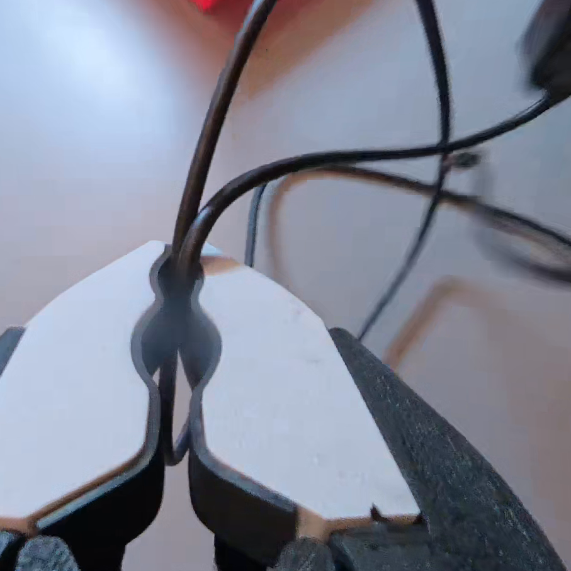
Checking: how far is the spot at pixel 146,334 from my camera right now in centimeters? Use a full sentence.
The spot at pixel 146,334 sits 9.3 centimetres from the camera.
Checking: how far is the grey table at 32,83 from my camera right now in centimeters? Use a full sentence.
The grey table at 32,83 sits 28.0 centimetres from the camera.
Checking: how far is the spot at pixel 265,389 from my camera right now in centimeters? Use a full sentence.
The spot at pixel 265,389 sits 8.4 centimetres from the camera.
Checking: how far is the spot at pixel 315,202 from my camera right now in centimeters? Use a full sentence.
The spot at pixel 315,202 sits 27.6 centimetres from the camera.
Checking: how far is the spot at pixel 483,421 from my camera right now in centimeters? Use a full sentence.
The spot at pixel 483,421 sits 25.9 centimetres from the camera.
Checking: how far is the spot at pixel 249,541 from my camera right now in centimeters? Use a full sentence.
The spot at pixel 249,541 sits 7.2 centimetres from the camera.
